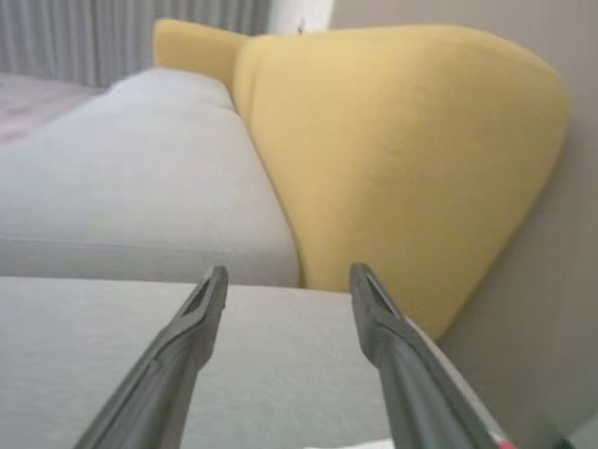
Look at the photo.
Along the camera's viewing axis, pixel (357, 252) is 46.6 cm out.
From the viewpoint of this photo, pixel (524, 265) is 50.6 cm away.
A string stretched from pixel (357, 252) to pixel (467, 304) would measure 28.5 cm.
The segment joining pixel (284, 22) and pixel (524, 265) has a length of 256.5 cm.
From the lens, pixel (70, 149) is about 56.0 cm away.
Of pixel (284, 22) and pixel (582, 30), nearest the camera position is pixel (582, 30).
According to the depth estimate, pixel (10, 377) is 17.8 cm from the camera.
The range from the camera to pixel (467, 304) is 58.6 cm.
